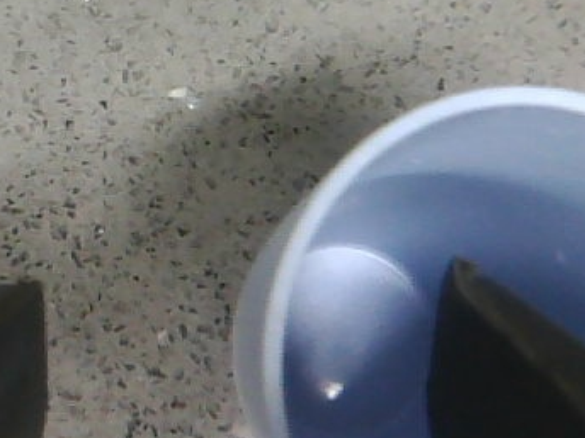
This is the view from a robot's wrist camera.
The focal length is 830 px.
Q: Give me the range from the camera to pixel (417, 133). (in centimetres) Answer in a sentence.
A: Relative to the camera, pixel (417, 133) sits at a depth of 12.3 cm.
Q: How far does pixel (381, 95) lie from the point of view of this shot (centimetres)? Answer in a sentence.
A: The camera is separated from pixel (381, 95) by 22.9 cm.
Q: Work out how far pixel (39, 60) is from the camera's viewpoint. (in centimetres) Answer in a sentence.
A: From the lens, pixel (39, 60) is about 21.0 cm away.
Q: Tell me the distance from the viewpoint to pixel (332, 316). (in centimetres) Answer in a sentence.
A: Looking through the camera, pixel (332, 316) is about 21.7 cm away.
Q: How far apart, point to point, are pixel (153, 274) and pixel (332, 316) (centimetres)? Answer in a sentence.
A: The 3D distance between pixel (153, 274) and pixel (332, 316) comes to 4.7 cm.
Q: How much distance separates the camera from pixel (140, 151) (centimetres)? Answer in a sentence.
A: From the lens, pixel (140, 151) is about 21.3 cm away.
